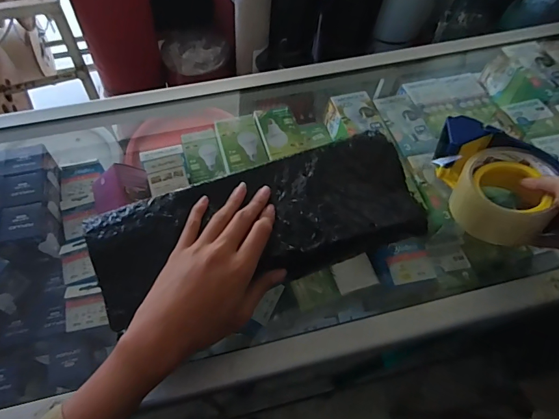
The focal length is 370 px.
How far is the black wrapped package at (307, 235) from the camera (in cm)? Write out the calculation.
Endpoints: (96, 278), (407, 183)
Physical size: about 29.4 cm
Size in the image = sqrt((407 - 96)^2 + (278 - 183)^2) = 325 px
Distance from the camera = focal length * physical size / size in the image = 370 * 29.4 / 325 = 33.5 cm
